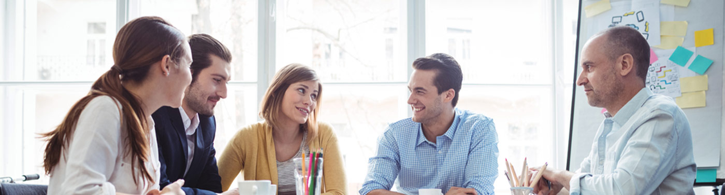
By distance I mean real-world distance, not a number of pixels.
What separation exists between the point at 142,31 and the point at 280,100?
1152mm

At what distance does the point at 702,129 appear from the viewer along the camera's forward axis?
2541 millimetres

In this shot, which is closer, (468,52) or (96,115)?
(96,115)

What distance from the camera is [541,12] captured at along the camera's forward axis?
3.25 meters

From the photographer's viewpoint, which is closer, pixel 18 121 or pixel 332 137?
pixel 332 137

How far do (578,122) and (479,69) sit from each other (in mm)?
646

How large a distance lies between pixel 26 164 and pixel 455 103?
2.56m

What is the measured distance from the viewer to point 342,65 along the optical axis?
3.15 m

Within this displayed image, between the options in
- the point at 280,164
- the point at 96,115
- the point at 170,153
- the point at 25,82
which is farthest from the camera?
the point at 25,82

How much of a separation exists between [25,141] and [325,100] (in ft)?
6.01

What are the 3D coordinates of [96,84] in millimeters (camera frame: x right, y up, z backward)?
(-674, 33, -1340)

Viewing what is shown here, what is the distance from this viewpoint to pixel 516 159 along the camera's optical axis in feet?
10.5

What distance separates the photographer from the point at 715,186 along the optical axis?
2479 millimetres

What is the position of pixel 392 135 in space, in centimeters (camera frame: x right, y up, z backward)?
(14, -18, -251)

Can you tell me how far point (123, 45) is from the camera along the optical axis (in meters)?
1.32

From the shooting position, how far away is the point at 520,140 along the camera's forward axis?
3.20 meters

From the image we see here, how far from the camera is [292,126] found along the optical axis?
2.50m

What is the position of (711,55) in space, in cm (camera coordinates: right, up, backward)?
(167, 20, -253)

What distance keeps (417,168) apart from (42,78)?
2.34 meters

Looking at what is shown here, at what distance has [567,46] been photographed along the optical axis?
3148 mm

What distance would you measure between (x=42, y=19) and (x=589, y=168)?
3157 millimetres

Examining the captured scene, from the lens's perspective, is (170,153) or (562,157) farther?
(562,157)

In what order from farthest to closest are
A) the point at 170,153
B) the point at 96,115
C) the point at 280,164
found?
the point at 280,164, the point at 170,153, the point at 96,115
